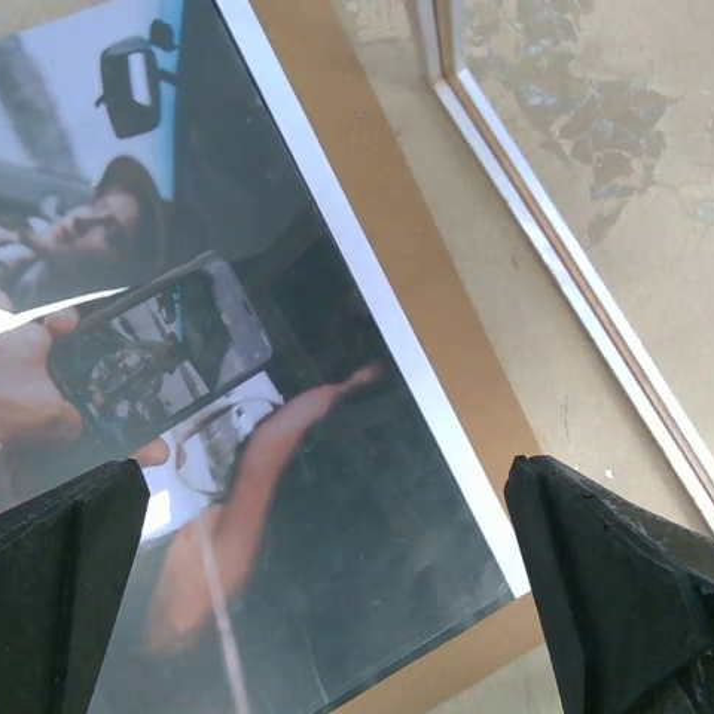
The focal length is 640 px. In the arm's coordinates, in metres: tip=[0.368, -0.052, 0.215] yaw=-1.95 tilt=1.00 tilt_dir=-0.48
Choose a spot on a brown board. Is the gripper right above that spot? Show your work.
Brown board: at (399, 284)
Spot straight below the gripper: (285, 466)
Offset right in the picture ~ 0.061 m
Offset up in the picture ~ 0.102 m
Picture right, in the arm's axes = (cos(yaw), sin(yaw)) = (cos(-1.95), sin(-1.95)) = (-0.370, -0.929)
Picture up, in the arm's axes = (-sin(yaw), cos(yaw)) = (0.929, -0.370)
Move = offset right * picture right + offset up * picture up = 0.061 * (-0.370, -0.929) + 0.102 * (0.929, -0.370) = (0.072, -0.094) m
New position = tip + move = (0.368, -0.052) + (0.072, -0.094) = (0.440, -0.146) m
Length of the move = sqrt(0.072**2 + (-0.094)**2) = 0.118 m
Lined up (within 0.02 m)? 0.118 >= 0.02, so no
